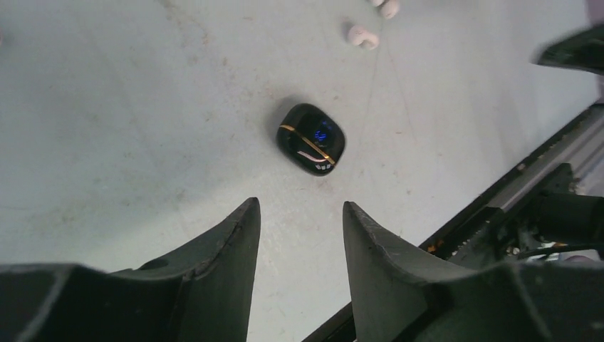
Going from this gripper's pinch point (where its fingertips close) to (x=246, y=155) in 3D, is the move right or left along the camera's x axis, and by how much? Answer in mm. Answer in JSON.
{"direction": "left", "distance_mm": 39}

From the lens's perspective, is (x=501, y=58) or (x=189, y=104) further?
(x=501, y=58)

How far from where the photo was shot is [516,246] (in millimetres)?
373

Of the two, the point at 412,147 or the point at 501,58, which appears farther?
the point at 501,58

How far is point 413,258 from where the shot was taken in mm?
81

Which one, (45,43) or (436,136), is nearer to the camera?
(45,43)

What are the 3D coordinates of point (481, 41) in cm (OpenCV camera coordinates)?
(20.4, -15.0, 34.9)

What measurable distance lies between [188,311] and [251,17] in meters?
0.211

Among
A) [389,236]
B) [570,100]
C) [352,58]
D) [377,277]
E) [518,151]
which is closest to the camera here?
[377,277]

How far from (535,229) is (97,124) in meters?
0.474

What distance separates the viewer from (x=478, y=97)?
0.349 m

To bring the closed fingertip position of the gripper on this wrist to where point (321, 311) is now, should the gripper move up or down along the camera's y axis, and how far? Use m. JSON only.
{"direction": "down", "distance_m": 0.098}

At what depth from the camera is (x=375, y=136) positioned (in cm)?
27.7

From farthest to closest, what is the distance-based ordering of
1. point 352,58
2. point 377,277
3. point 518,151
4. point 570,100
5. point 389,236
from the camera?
point 570,100, point 518,151, point 352,58, point 389,236, point 377,277

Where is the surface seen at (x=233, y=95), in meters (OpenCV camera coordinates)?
(-0.050, -0.053, 0.215)

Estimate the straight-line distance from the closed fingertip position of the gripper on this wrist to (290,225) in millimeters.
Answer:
92

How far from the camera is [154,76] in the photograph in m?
0.190

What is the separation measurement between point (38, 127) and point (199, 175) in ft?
0.290

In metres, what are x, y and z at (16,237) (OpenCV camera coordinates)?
(-0.153, 0.035, 0.161)

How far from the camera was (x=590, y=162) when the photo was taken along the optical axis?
19.07 inches

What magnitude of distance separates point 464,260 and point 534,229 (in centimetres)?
12.3

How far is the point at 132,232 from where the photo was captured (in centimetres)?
18.7

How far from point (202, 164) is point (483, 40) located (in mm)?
344

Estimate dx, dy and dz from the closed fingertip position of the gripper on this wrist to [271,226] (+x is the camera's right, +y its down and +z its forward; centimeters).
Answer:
(-2.2, 2.3, 8.1)

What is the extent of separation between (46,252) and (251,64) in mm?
169

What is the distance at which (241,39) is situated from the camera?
21.6 cm

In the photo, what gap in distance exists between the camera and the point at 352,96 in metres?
0.264
